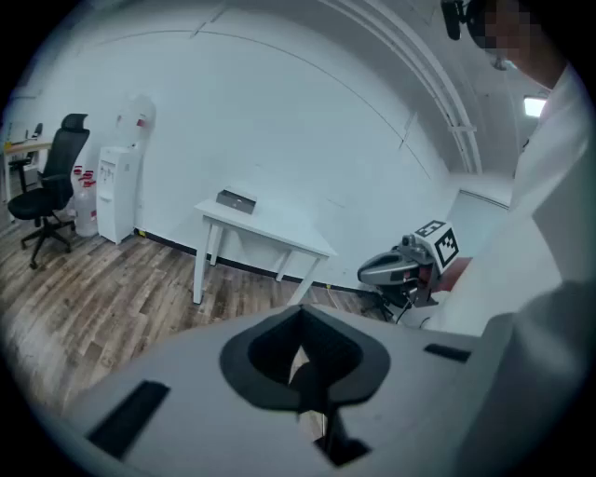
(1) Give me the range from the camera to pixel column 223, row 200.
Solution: Around 26.6in.
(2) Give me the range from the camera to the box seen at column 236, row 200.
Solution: Around 27.2in.
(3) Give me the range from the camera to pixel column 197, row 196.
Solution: Around 36.3in.
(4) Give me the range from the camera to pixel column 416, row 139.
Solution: Around 43.5in.
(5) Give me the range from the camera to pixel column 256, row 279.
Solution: Around 52.2in.
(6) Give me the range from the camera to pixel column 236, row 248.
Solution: Around 48.2in.
